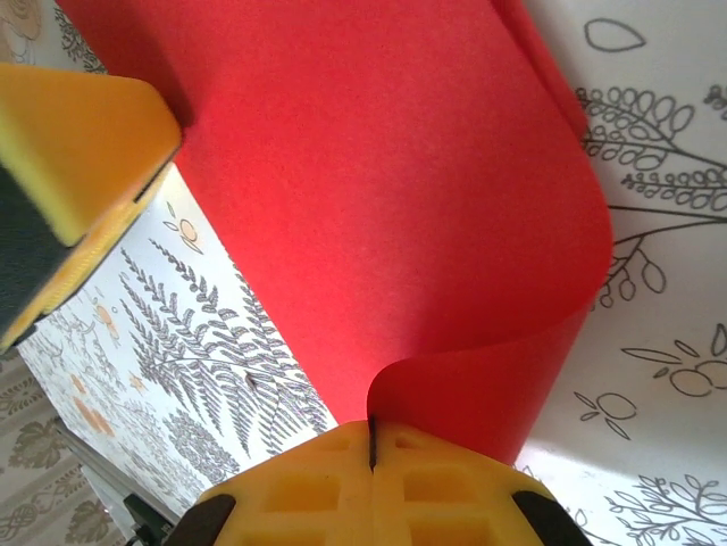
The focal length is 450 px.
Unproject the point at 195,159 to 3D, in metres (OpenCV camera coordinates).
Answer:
(-0.044, -0.029, 0.113)

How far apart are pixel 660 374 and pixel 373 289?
0.054 metres

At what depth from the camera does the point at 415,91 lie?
7.1cm

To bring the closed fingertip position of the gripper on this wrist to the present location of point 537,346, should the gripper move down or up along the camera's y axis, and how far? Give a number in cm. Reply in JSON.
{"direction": "up", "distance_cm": 2.3}

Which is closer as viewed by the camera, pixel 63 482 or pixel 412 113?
pixel 412 113

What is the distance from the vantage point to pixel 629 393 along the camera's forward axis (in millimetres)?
73

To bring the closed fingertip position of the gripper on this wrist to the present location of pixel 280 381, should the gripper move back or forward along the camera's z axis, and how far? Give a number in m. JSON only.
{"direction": "forward", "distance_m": 0.051}

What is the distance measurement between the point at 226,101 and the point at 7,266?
0.173 feet

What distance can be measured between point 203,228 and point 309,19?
0.073 meters

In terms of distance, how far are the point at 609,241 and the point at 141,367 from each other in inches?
9.11

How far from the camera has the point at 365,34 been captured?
0.071m

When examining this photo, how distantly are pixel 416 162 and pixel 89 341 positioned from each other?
27.0cm

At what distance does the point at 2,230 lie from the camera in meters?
0.076

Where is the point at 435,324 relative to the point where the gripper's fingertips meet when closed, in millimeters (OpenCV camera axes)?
(13, -25, -2)

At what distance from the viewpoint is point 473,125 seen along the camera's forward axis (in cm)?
6.8

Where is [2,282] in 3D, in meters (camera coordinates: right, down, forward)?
(-0.065, 0.002, 0.078)

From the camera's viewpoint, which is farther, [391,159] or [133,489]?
[133,489]

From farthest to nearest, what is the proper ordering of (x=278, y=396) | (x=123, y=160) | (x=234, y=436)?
1. (x=234, y=436)
2. (x=278, y=396)
3. (x=123, y=160)

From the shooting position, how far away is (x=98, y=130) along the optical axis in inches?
3.41

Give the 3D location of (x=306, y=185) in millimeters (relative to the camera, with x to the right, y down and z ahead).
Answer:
(-13, -18, 94)

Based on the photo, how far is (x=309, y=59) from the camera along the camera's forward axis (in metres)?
0.080

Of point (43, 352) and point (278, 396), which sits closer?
point (278, 396)

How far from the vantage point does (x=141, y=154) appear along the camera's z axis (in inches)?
3.69

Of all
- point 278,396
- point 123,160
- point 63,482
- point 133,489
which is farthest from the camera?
point 63,482

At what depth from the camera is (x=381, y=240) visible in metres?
0.089

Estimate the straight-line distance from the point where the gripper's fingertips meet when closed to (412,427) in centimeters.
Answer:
1.1
